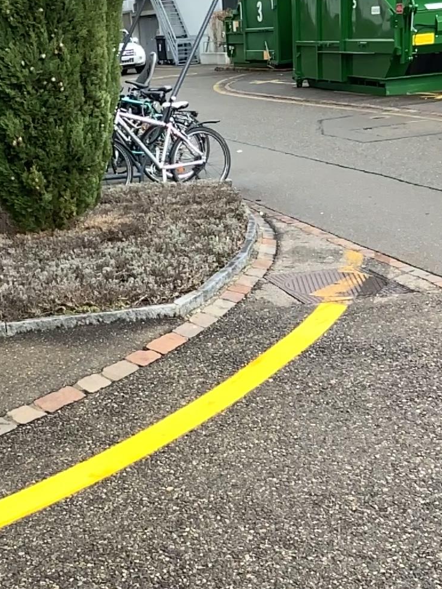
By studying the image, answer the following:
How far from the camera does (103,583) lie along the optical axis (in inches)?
107

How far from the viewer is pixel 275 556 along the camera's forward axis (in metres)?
2.84

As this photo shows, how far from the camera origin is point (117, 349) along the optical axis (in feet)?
15.1

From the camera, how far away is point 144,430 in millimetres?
3734

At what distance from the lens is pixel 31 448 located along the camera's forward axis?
360cm

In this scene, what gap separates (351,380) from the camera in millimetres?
4229

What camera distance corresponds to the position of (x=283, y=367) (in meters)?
4.37

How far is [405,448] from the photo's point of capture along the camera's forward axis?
3566mm

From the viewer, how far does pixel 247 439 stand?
367cm
